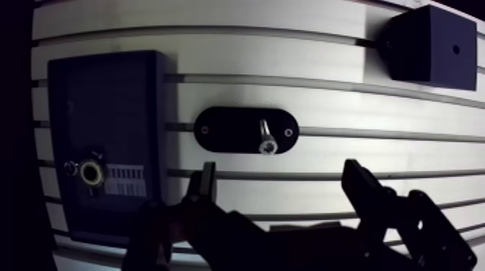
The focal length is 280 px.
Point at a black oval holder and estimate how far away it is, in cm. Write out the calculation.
Position in the image: (226, 125)
Opposite edges: (194, 130), (299, 130)
Apparent size = 299 - 194 = 105 px
Real size ≈ 10.4 cm
Depth = focal length × real size / apparent size = 280 × 10.4 / 105 = 27.7 cm
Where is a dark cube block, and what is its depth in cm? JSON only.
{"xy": [426, 40], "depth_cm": 19.8}
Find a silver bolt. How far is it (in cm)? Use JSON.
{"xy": [268, 146], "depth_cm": 23.5}
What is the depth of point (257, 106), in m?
0.278
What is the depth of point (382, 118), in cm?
27.9
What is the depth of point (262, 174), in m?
0.296
